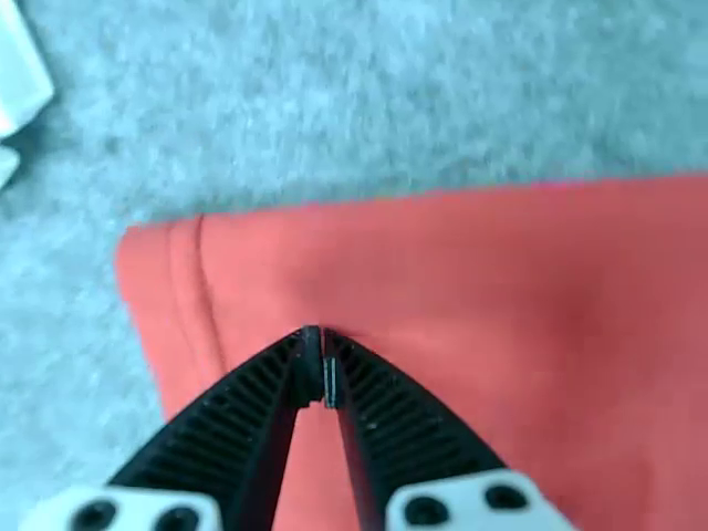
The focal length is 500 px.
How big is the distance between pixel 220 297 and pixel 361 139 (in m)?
0.051

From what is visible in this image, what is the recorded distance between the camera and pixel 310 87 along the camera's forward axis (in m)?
0.118

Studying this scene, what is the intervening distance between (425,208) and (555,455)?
7.3 centimetres

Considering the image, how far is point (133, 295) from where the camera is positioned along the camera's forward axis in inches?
5.05

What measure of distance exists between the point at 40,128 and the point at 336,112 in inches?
2.75

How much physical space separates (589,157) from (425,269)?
0.158 ft

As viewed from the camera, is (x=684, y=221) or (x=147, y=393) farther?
(x=147, y=393)

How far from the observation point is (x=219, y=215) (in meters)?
0.124

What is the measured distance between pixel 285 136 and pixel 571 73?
0.068 metres

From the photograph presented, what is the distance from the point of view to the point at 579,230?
0.376ft

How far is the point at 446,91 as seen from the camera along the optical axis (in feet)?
0.386

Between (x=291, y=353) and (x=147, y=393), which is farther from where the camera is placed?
(x=147, y=393)

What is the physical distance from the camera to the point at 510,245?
0.381 ft

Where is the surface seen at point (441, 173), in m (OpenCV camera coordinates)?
(0.025, -0.021, 0.123)

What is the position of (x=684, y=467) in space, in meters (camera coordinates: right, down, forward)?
(0.087, 0.053, 0.128)

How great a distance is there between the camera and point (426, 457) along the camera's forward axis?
8.5cm

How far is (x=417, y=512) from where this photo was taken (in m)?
0.073

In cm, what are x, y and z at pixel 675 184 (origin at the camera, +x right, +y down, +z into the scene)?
(7.4, -1.7, 11.1)

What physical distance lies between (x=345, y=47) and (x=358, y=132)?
19mm

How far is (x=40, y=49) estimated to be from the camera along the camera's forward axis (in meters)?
0.115
